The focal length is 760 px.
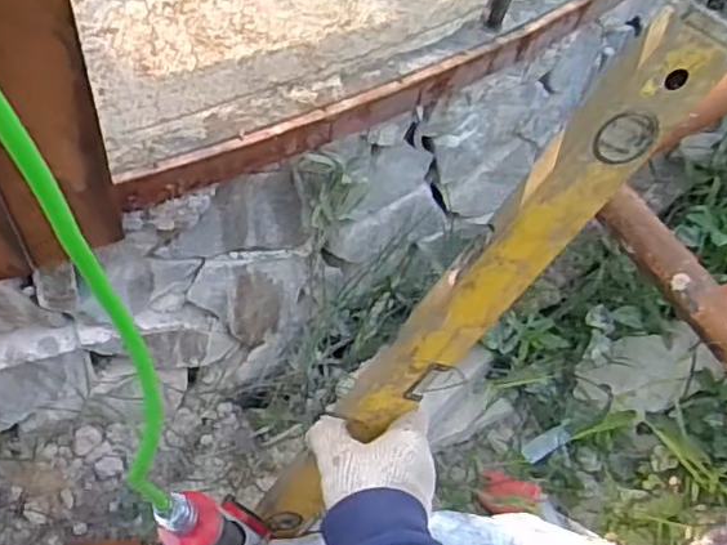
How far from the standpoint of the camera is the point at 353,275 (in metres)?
0.892

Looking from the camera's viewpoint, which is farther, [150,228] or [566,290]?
[566,290]

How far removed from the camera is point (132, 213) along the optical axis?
630 mm

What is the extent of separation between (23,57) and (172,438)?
0.528 m

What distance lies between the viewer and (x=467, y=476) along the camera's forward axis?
870mm

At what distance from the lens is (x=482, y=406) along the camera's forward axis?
90.0cm

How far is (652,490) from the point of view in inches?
33.59

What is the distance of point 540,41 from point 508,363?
0.368 meters

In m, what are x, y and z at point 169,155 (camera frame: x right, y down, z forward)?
(-0.158, -0.093, 0.612)

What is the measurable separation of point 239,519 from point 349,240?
0.343 meters

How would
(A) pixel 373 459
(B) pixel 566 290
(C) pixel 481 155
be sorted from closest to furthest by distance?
(A) pixel 373 459
(C) pixel 481 155
(B) pixel 566 290

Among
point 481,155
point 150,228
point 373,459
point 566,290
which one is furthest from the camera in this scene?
point 566,290

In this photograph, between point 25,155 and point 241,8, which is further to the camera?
point 241,8

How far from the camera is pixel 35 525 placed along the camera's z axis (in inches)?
29.83

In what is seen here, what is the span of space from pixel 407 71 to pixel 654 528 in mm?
527

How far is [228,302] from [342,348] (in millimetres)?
194

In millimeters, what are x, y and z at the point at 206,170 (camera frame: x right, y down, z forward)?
(-131, -82, 626)

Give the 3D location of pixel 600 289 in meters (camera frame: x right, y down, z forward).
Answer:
(0.299, 0.025, 0.988)

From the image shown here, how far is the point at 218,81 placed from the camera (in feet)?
2.201

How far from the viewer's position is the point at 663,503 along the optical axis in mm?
839

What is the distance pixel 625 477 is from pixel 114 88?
685mm

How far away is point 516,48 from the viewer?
0.769 m

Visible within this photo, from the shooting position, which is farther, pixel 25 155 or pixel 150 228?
pixel 150 228
